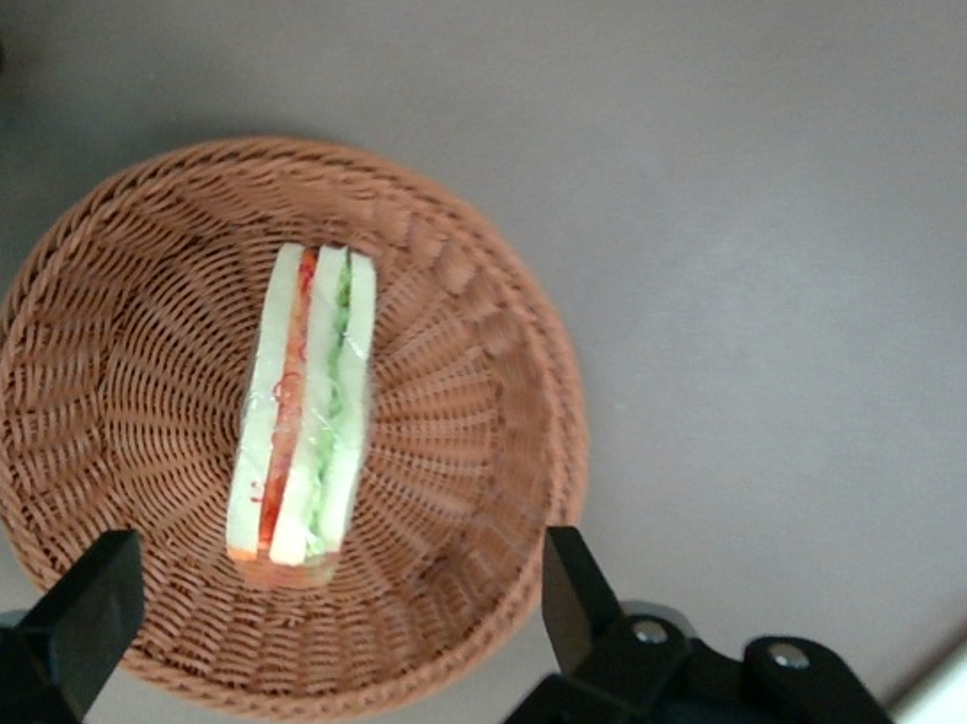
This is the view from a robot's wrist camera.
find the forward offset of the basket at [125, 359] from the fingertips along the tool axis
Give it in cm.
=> 20.5
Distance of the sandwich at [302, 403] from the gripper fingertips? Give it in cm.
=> 12.7
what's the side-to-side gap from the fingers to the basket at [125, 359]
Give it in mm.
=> 150 left
